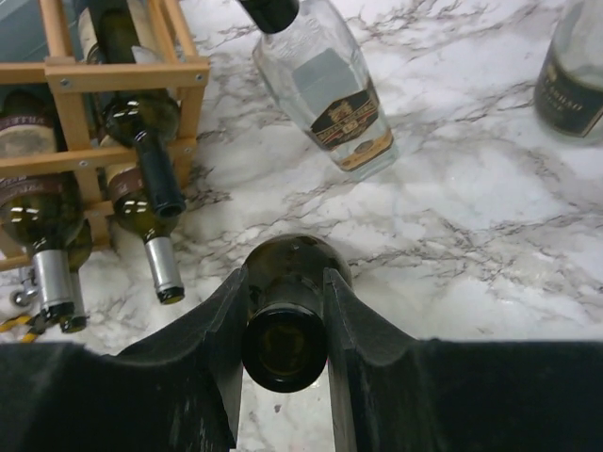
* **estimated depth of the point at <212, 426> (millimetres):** 83
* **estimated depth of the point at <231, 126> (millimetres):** 506
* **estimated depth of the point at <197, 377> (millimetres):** 72
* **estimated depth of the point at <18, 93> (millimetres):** 405
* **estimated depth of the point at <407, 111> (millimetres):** 413
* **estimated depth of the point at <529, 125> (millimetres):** 361
